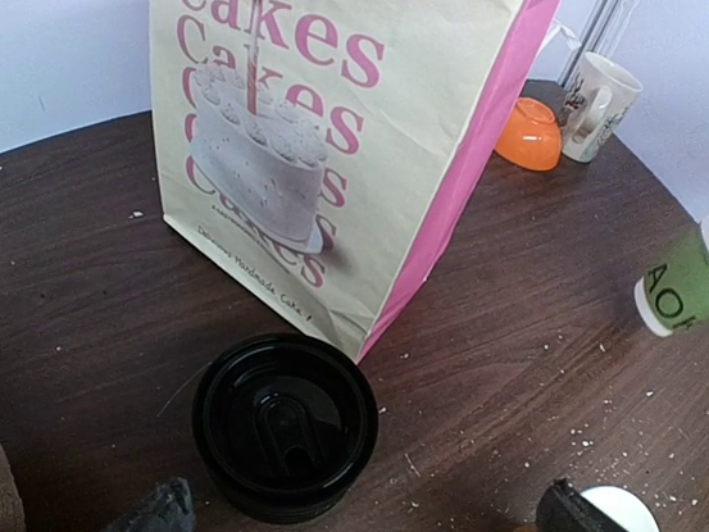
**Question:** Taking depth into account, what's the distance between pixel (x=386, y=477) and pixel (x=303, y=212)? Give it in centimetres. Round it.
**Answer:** about 18 cm

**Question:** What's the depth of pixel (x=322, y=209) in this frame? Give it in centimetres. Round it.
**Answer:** about 22 cm

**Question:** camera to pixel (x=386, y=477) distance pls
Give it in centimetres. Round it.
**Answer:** about 26 cm

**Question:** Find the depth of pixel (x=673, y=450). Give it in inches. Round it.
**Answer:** about 12 in

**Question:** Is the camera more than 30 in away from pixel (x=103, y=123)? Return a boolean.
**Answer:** false

